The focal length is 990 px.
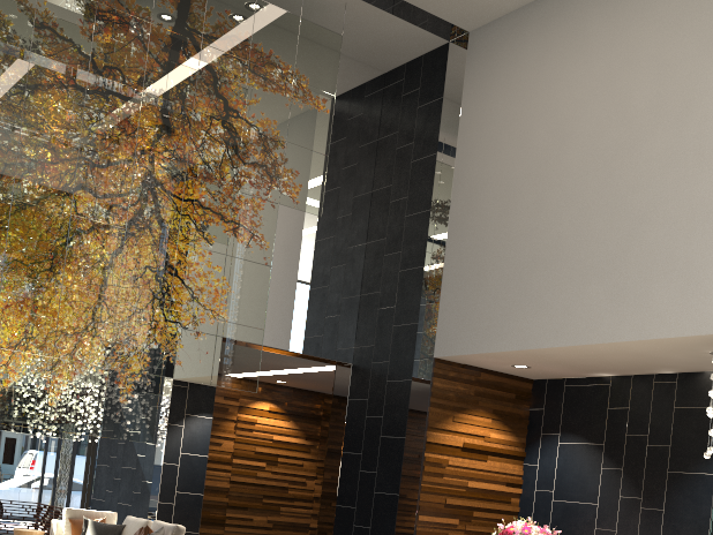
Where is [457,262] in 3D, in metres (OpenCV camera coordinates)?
(0.94, -0.04, 9.41)

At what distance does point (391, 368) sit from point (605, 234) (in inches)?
110

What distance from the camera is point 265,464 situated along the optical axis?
13.0 metres

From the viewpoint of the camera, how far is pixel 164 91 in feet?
28.4

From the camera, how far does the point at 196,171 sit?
8.74 meters

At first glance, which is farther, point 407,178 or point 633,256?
point 407,178

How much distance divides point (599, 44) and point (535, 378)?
3.22 meters

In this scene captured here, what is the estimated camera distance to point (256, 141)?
9.11 m

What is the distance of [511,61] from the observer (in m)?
9.45

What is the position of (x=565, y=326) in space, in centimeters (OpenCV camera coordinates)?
(169, 48, 805)

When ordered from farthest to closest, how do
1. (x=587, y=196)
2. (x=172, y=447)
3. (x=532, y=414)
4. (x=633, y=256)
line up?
1. (x=532, y=414)
2. (x=172, y=447)
3. (x=587, y=196)
4. (x=633, y=256)

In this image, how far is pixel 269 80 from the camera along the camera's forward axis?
30.4 ft

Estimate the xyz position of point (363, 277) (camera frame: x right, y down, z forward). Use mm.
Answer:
(80, 116, 10671)

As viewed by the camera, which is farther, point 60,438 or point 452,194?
point 452,194

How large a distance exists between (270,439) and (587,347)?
622 centimetres

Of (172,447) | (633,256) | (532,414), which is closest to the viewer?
(633,256)

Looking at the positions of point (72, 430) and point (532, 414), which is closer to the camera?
point (72, 430)

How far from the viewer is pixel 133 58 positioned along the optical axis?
8.55m

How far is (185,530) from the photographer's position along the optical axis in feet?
30.1

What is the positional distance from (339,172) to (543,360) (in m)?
3.18

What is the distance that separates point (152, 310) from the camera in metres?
8.33

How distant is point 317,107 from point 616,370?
361 centimetres

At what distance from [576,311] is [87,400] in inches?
156
